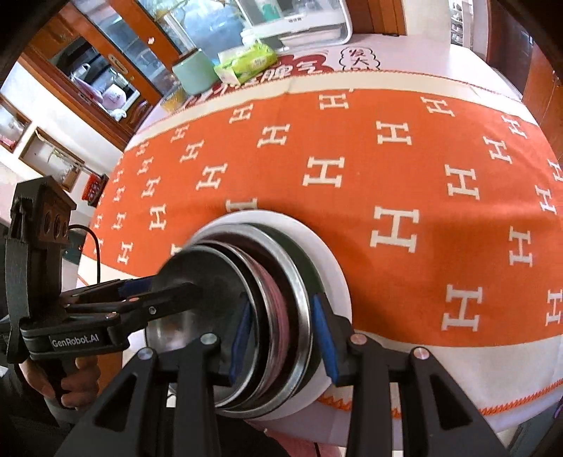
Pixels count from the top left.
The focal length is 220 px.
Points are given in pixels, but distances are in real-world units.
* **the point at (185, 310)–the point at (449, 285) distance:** 22.6 cm
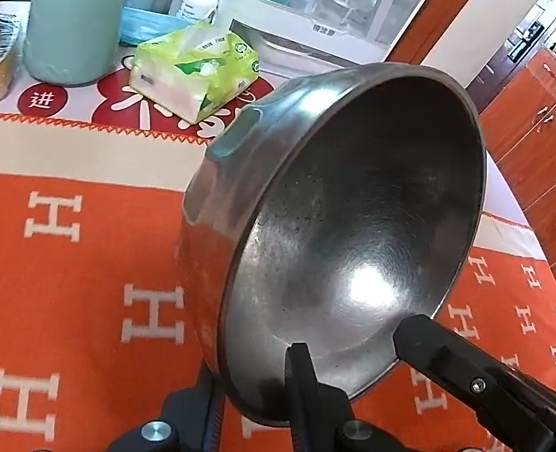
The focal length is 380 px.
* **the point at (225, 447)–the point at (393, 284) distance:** 16.9 cm
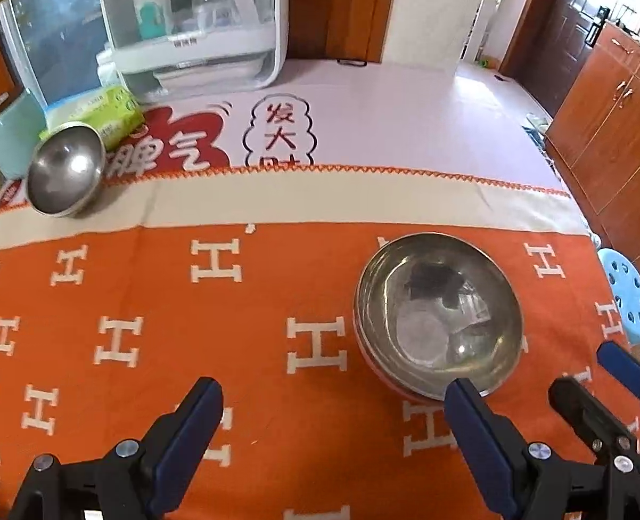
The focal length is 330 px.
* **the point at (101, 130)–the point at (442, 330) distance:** 45.1 cm
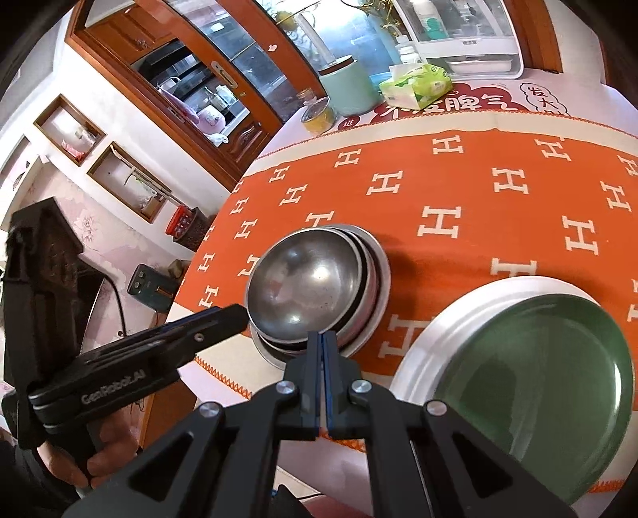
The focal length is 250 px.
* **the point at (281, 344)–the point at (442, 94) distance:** 53.4 cm
